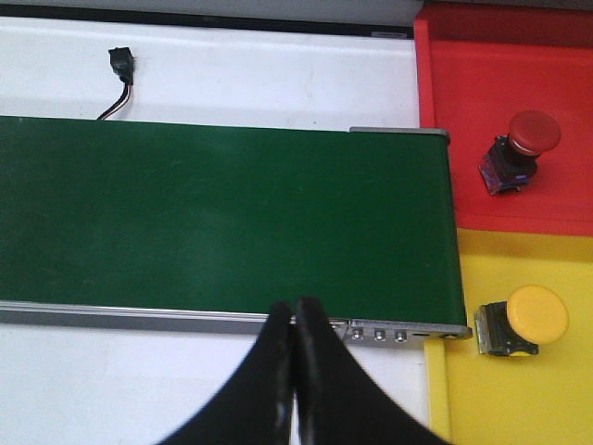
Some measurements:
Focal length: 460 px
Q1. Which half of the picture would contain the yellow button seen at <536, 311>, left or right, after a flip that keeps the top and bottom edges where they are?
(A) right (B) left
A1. B

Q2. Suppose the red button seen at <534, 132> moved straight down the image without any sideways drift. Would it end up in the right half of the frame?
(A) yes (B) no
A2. A

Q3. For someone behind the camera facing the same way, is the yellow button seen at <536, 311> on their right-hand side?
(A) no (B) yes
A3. B

